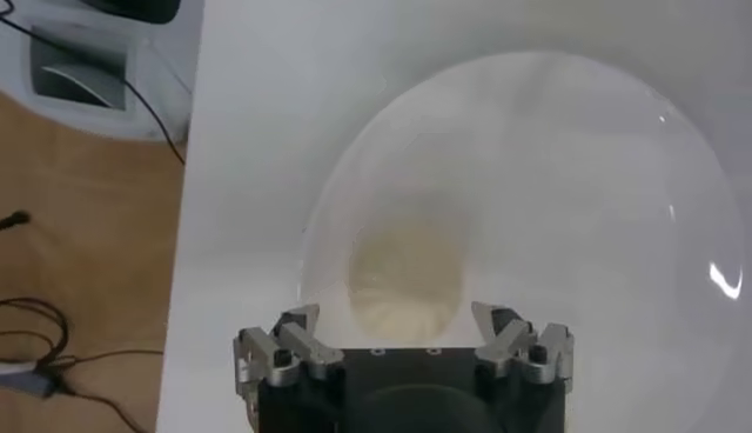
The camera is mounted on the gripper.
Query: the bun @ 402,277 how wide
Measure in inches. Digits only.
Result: 3.2
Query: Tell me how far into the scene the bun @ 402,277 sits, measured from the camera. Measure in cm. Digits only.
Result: 26.8
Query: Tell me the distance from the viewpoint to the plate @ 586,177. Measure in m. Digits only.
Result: 0.276
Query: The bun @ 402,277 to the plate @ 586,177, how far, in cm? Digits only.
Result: 15.0
